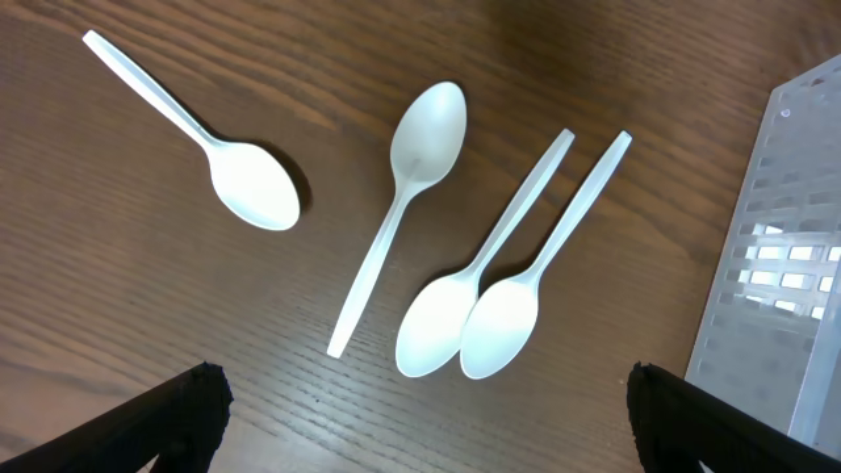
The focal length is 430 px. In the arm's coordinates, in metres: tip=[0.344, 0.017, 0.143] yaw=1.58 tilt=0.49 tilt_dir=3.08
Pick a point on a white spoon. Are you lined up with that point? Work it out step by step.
White spoon: pixel (503, 315)
Spot straight below the gripper: (410, 306)
Error right in the image ~ 0.052 m
Error up in the image ~ -0.005 m
Image right, in the arm's axes = (cos(yaw), sin(yaw)) = (cos(1.58), sin(1.58)) = (-0.009, 1.000)
Image up, in the arm's axes = (-sin(yaw), cos(yaw)) = (-1.000, -0.009)
Move = error right * image right + error up * image up = 0.052 * (-0.009, 1.000) + (-0.005) * (-1.000, -0.009) = (0.005, 0.052) m
New position = tip + move = (0.344, 0.017) + (0.005, 0.052) = (0.349, 0.069) m
Distance to move = sqrt(0.005**2 + 0.052**2) = 0.052 m
Lined up (within 0.02 m)? 0.052 >= 0.02, so no
